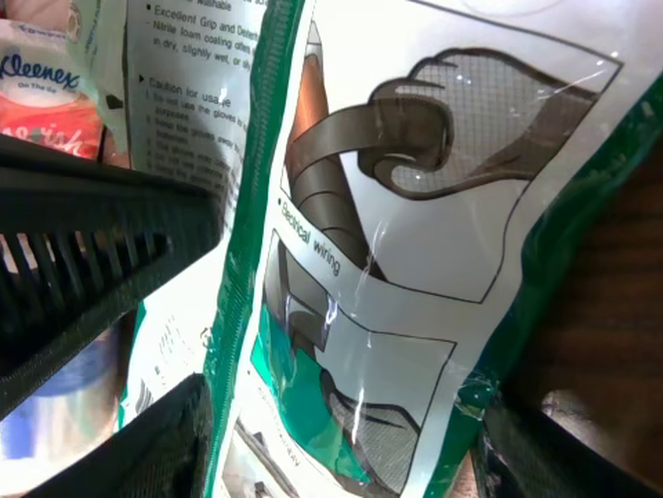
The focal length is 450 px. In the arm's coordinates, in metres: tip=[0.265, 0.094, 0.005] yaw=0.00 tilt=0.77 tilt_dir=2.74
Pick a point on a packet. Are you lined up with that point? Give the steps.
Packet: at (21, 98)
Going straight down, the gripper lands at: (346, 404)
Error right in the picture: about -0.154 m
Error up in the picture: about 0.080 m
Picture right, in the arm's axes = (cos(yaw), sin(yaw)) = (cos(0.00), sin(0.00)) = (1.000, 0.000)
Picture up, in the arm's axes = (-sin(yaw), cos(yaw)) = (0.000, 1.000)
Move = error right * picture right + error up * picture up = -0.154 * (1.000, 0.000) + 0.080 * (0.000, 1.000) = (-0.154, 0.080) m
Goal = tip + move = (0.265, 0.094) + (-0.154, 0.080) = (0.111, 0.174) m
Length of the move = sqrt((-0.154)^2 + 0.080^2) = 0.174 m
Lined up (within 0.02 m)? 0.174 >= 0.02, so no
